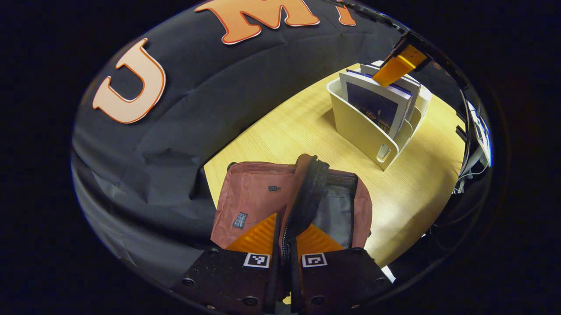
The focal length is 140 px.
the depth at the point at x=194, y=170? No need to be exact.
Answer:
Roughly 60 centimetres from the viewpoint.
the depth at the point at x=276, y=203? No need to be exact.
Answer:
Roughly 34 centimetres from the viewpoint.
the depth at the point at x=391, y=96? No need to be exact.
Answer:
Roughly 17 centimetres from the viewpoint.
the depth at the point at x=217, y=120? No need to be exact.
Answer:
Roughly 47 centimetres from the viewpoint.
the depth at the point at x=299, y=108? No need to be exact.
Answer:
Roughly 57 centimetres from the viewpoint.
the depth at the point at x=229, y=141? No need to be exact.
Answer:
Roughly 62 centimetres from the viewpoint.
